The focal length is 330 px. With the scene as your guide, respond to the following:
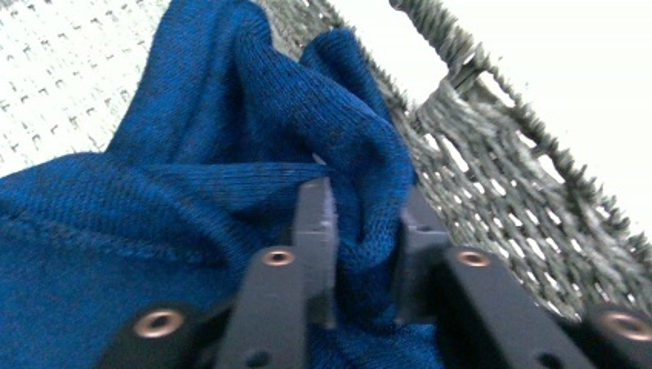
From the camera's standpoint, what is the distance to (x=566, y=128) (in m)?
0.084

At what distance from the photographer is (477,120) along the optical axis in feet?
0.345

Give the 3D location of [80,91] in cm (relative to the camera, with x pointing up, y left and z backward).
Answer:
(5.4, 14.2, -19.2)

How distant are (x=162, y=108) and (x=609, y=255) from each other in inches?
7.53

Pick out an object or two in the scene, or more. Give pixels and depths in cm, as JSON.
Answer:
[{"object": "basket wall", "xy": [498, 191], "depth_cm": 11.9}]

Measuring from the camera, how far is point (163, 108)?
17.2 centimetres

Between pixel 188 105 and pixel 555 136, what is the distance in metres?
0.161

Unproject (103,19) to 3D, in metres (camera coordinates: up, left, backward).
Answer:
(0.101, 0.136, -0.202)

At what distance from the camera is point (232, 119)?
0.175 m

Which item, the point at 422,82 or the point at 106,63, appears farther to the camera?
the point at 106,63

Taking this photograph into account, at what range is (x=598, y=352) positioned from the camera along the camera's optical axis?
54 mm

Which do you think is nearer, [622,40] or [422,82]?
[422,82]

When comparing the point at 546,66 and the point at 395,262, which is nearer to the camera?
the point at 395,262

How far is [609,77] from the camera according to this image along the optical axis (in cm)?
23.4

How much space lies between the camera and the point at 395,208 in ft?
0.277

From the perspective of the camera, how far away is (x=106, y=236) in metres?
0.134

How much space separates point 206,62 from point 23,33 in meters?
0.120

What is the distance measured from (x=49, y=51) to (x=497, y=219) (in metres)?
0.256
